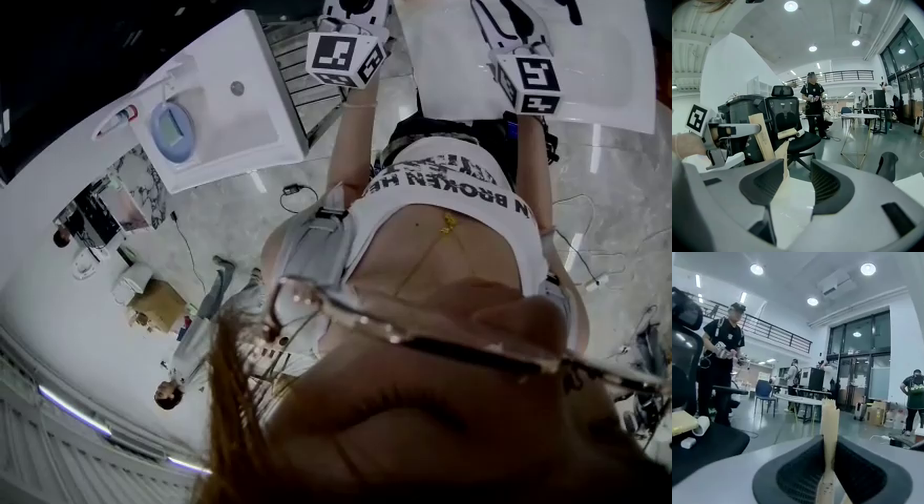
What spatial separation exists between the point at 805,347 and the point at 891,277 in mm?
5017

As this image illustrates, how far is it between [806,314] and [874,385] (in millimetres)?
5189

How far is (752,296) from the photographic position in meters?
5.520

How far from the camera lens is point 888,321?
376.6 centimetres

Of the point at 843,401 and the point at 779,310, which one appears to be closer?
the point at 843,401

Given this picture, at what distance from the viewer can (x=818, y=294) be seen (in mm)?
5182

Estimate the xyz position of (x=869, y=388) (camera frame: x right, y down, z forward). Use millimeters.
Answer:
(2652, 420, 4125)

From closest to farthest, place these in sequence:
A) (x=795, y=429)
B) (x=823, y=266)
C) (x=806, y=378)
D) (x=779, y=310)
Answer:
(x=795, y=429), (x=806, y=378), (x=823, y=266), (x=779, y=310)

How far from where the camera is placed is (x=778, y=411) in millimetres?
3374

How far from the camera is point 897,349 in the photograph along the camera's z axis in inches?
123.08

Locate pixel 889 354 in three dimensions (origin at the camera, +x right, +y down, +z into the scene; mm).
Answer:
(3239, -869, 3642)

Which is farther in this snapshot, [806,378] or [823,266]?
[823,266]

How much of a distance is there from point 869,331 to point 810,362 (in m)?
3.323

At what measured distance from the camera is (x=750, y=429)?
1.858 m

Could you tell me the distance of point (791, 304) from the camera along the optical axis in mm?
6009

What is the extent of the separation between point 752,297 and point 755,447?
259.56 inches

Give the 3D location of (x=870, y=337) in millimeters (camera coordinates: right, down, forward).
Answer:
(2920, -1684, 4374)

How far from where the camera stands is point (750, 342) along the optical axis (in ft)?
17.176

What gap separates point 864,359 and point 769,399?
12.922 ft

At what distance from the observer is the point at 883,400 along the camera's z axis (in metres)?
3.562

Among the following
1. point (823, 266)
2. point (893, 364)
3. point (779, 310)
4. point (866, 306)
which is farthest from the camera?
point (779, 310)

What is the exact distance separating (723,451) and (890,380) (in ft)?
13.777

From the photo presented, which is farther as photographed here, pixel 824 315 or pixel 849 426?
pixel 824 315
